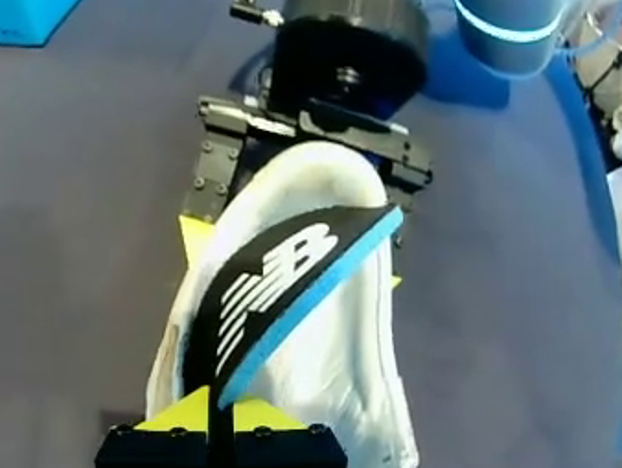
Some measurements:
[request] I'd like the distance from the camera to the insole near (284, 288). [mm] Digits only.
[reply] 104
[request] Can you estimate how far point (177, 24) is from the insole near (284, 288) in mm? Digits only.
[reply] 305
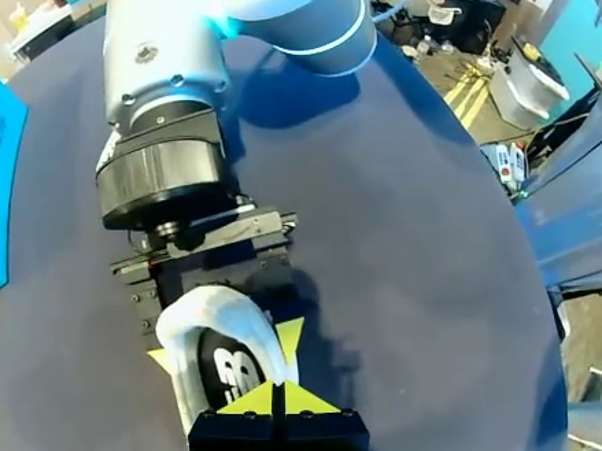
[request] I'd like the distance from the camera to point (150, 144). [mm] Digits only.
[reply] 114
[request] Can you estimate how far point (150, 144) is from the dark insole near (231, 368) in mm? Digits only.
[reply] 157
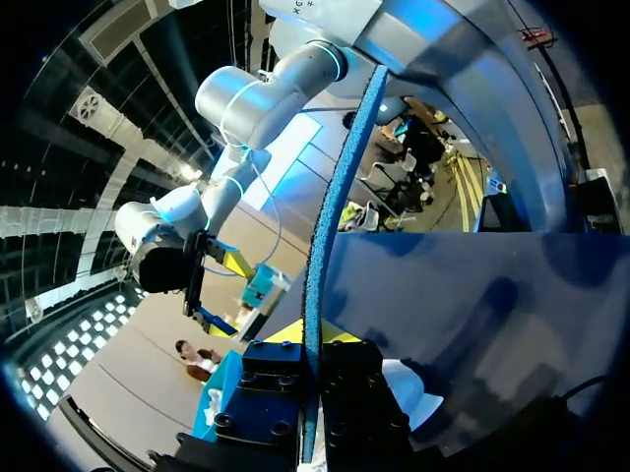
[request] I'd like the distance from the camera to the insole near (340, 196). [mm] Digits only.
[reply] 76
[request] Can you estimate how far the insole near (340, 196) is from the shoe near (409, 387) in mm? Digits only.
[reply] 217
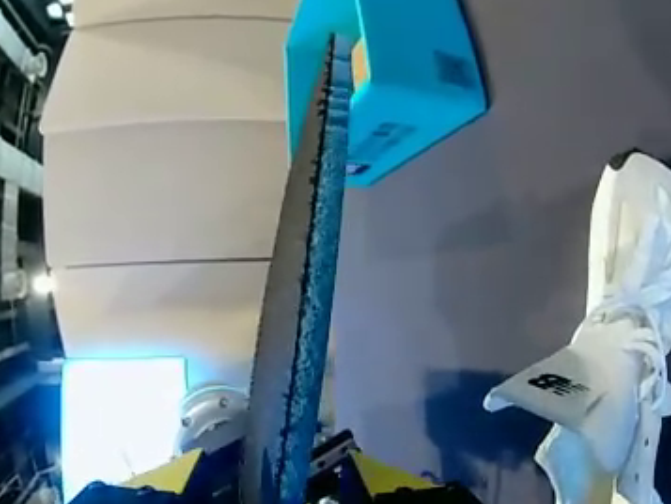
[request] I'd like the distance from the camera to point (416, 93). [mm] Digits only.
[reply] 369
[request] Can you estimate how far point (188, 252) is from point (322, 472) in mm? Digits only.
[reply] 1719
